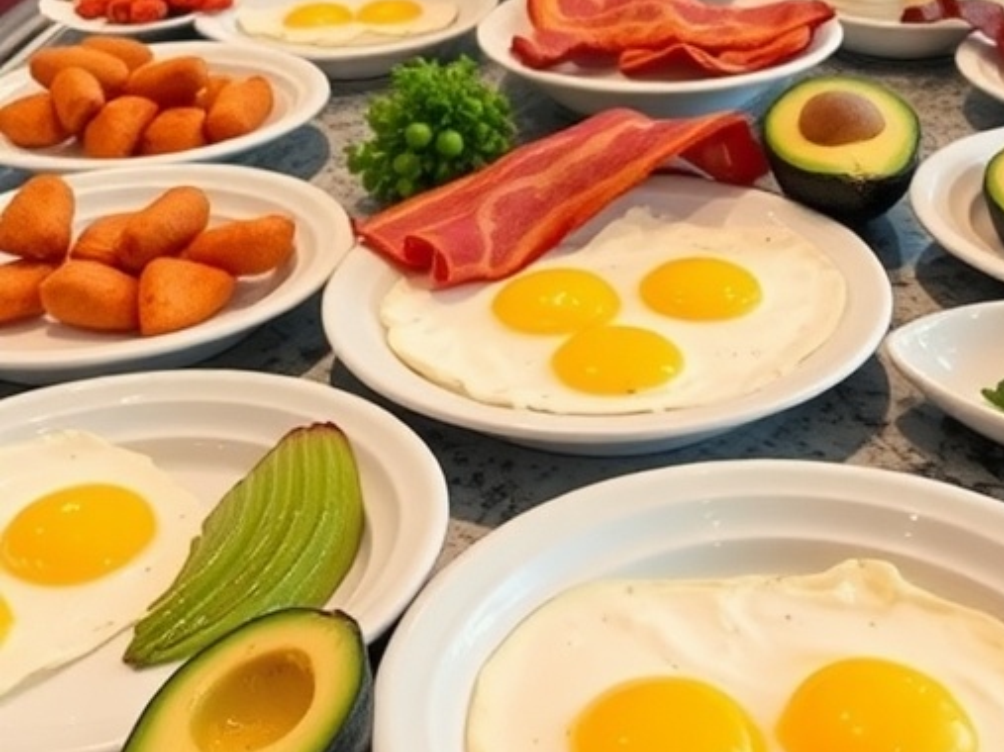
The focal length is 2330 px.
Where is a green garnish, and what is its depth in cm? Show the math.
Location: (430, 129)
Edge pixels: (357, 175), (498, 88)
Span in the image = sqrt((498 - 357)**2 + (175 - 88)**2) = 166 px
Physical span ~ 8.9 cm
Depth = focal length * physical span / span in the image = 2330 * 8.9 / 166 = 124.9 cm
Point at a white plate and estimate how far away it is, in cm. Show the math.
Location: (626, 428)
Edge pixels: (345, 365), (890, 295)
Span in the image = sqrt((890 - 345)**2 + (365 - 295)**2) = 549 px
Physical span ~ 24.9 cm
Depth = focal length * physical span / span in the image = 2330 * 24.9 / 549 = 105.7 cm
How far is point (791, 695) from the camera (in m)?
0.868
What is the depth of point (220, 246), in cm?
114.1
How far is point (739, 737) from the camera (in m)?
0.851
